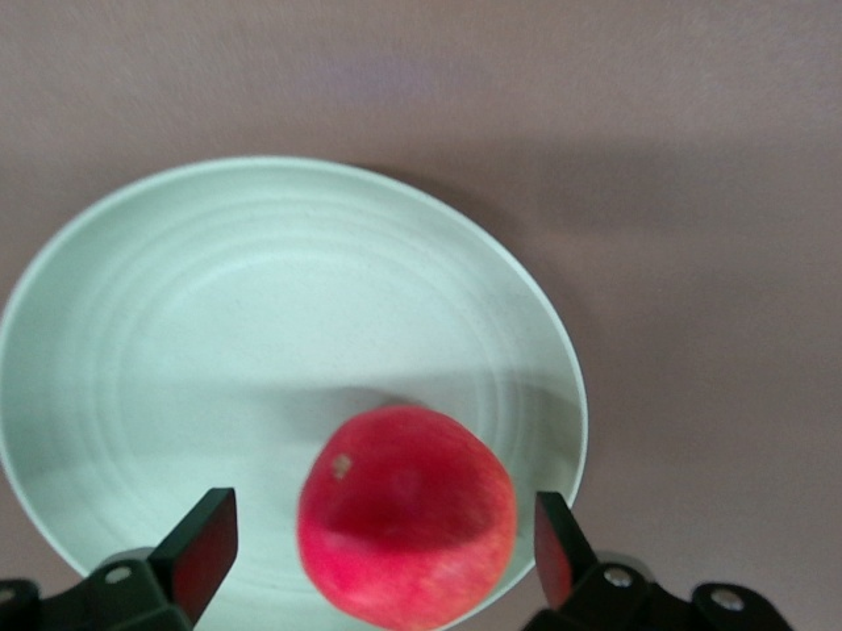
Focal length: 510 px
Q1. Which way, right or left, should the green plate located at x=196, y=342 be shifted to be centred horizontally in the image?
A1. Right.

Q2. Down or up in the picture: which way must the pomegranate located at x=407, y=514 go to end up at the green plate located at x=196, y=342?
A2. Up.

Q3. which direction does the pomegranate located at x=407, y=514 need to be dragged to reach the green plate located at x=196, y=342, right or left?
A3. Left.

